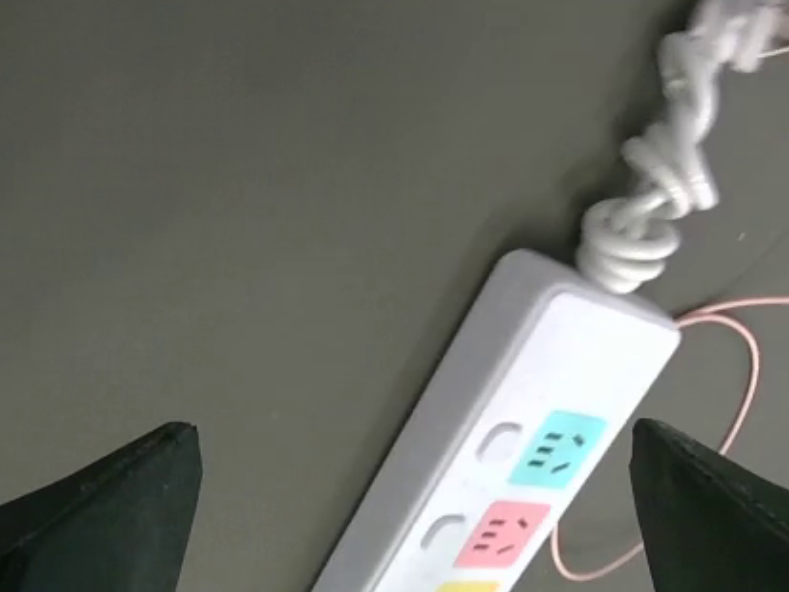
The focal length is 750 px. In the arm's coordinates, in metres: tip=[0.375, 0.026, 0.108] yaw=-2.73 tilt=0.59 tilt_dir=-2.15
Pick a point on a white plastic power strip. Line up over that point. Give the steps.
White plastic power strip: at (553, 359)
Spot straight below the gripper: (263, 265)
Error right in the image ≈ 0.087 m
Error up in the image ≈ -0.045 m
Image right, in the arm's axes = (cos(yaw), sin(yaw)) = (cos(-2.73), sin(-2.73)) = (-0.916, -0.400)
Image up, in the arm's axes = (-sin(yaw), cos(yaw)) = (0.400, -0.916)
Move = error right · image right + error up · image up = 0.087 · (-0.916, -0.400) + (-0.045) · (0.400, -0.916) = (-0.098, 0.006) m
Target = tip + move = (0.375, 0.026) + (-0.098, 0.006) = (0.277, 0.032) m
Distance to move = √((-0.098)² + 0.006²) = 0.098 m
Lined up already (within 0.02 m)? 0.098 ≥ 0.02, so no
